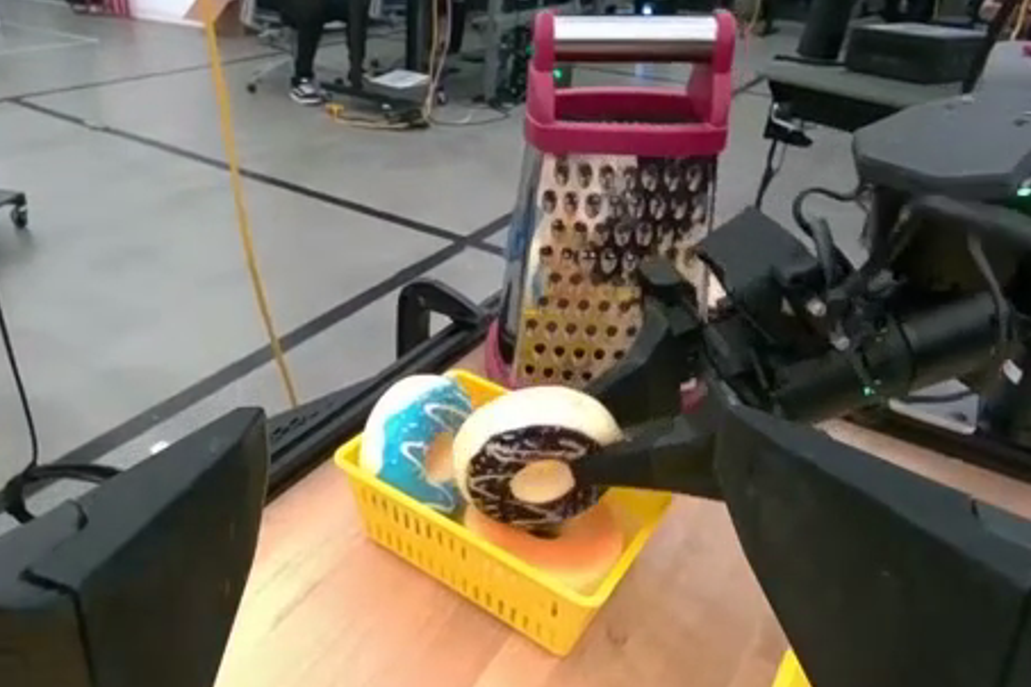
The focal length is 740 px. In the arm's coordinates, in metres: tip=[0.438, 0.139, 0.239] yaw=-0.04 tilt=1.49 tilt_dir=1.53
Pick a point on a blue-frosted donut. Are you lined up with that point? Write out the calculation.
Blue-frosted donut: at (422, 444)
Spot straight below the gripper: below the image
Gap right in the image ≈ -0.004 m
Gap up in the image ≈ 0.224 m
Image right, in the arm's axes = (cos(yaw), sin(yaw)) = (cos(-0.04), sin(-0.04)) = (0.999, -0.040)
Image up, in the arm's axes = (-sin(yaw), cos(yaw)) = (0.040, 0.999)
Move = gap right × image right + gap up × image up = -0.004 × (0.999, -0.040) + 0.224 × (0.040, 0.999) = (0.005, 0.224) m
Goal = tip + move = (0.438, 0.139) + (0.005, 0.224) = (0.443, 0.363) m
Length of the move = √(0.005² + 0.224²) = 0.224 m
Lined up (within 0.02 m)? 0.224 ≥ 0.02, so no
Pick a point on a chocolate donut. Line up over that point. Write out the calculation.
Chocolate donut: at (529, 465)
Spot straight below the gripper: below the image
Gap right in the image ≈ 0.045 m
Gap up in the image ≈ 0.188 m
Image right, in the arm's axes = (cos(yaw), sin(yaw)) = (cos(-0.04), sin(-0.04)) = (0.999, -0.040)
Image up, in the arm's axes = (-sin(yaw), cos(yaw)) = (0.040, 0.999)
Move = gap right × image right + gap up × image up = 0.045 × (0.999, -0.040) + 0.188 × (0.040, 0.999) = (0.052, 0.186) m
Goal = tip + move = (0.438, 0.139) + (0.052, 0.186) = (0.490, 0.325) m
Length of the move = √(0.052² + 0.186²) = 0.193 m
Lined up already (within 0.02 m)? 0.193 ≥ 0.02, so no
